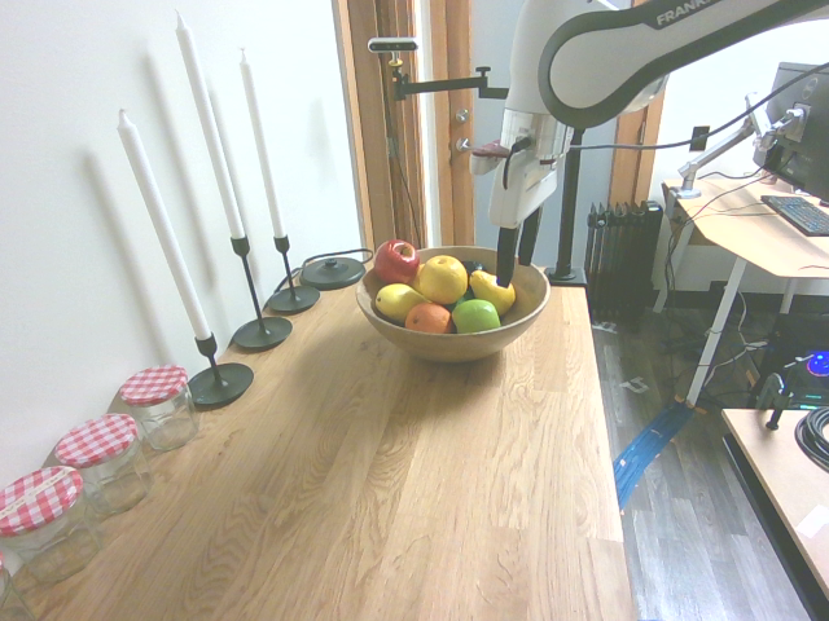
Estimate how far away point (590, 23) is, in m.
0.458
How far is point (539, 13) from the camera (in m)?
0.552
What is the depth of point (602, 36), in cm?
45.2
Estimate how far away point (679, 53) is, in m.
0.433
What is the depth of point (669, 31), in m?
0.431
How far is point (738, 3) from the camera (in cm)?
40.5
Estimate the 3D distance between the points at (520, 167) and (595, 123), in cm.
10.3
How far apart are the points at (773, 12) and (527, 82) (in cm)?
24.2
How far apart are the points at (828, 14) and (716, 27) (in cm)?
8.4
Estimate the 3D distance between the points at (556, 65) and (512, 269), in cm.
26.4
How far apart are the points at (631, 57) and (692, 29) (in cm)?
4.8
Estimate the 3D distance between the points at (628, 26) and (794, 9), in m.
0.119
